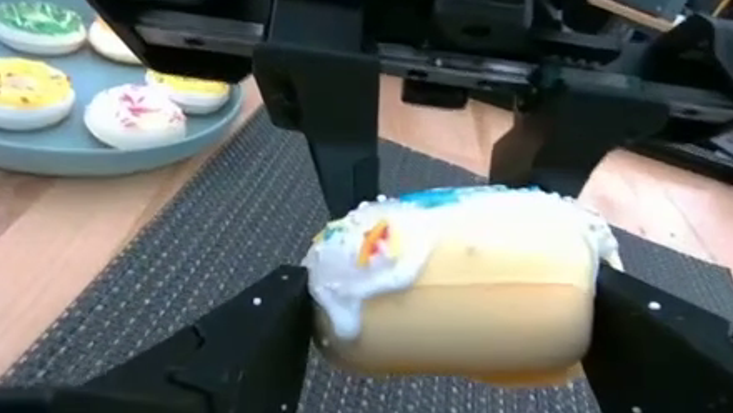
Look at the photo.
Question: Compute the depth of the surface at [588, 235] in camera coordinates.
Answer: 9.2 centimeters

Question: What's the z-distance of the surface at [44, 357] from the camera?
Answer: 18.7 centimeters

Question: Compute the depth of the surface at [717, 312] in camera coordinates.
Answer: 33.6 centimeters

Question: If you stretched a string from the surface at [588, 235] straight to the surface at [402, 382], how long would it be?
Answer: 14.9 centimeters

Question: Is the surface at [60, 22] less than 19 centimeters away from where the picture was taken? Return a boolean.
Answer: False

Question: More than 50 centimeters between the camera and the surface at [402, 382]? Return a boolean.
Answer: False

